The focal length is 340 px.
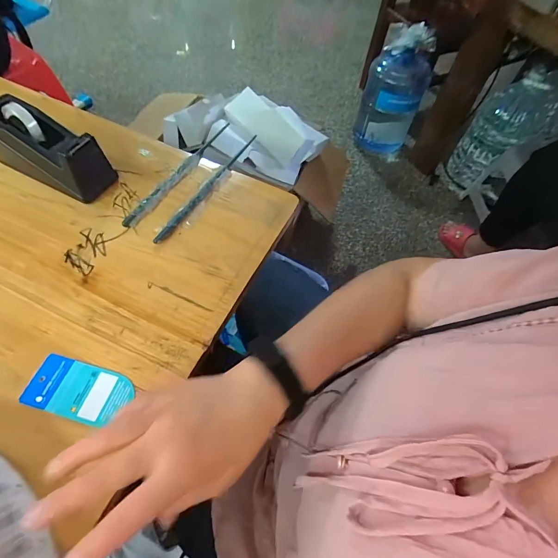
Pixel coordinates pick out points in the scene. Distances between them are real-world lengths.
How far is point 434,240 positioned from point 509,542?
1368 millimetres

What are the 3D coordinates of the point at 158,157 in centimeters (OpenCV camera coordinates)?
(-16.8, -16.9, 47.8)

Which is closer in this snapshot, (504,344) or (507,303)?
(504,344)

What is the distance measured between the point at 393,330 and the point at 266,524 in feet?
0.862

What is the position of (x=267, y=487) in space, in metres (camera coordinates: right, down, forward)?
(-0.014, 0.250, 0.410)

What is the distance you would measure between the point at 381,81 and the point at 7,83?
4.496 feet

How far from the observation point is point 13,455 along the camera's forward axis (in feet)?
0.899

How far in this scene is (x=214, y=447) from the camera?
249 millimetres

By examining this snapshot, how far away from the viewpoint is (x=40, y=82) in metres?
1.137

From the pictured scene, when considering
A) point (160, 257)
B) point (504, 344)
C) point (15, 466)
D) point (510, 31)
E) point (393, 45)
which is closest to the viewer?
point (504, 344)

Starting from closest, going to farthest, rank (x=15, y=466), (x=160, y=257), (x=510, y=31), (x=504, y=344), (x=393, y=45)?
(x=504, y=344) < (x=15, y=466) < (x=160, y=257) < (x=510, y=31) < (x=393, y=45)

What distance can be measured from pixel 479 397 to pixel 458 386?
0.019 m

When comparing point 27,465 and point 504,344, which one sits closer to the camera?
point 504,344

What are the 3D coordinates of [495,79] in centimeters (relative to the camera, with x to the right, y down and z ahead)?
(82.6, -76.1, 130.8)

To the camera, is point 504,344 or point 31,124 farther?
point 31,124

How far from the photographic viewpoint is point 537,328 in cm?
23.5

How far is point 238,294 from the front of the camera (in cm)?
37.2

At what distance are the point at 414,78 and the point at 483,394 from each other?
5.038 feet

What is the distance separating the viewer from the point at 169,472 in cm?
23.0

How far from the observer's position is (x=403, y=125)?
1.564m

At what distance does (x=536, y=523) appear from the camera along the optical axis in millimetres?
161

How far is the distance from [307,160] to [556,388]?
0.966m

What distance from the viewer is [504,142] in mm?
1427
